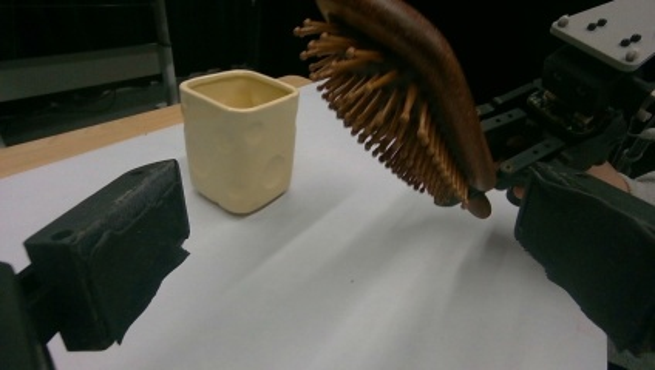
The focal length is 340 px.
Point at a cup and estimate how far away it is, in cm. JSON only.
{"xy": [237, 181], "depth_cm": 28.9}
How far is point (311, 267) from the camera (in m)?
0.280
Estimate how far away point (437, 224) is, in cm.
34.9
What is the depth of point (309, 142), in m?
0.459
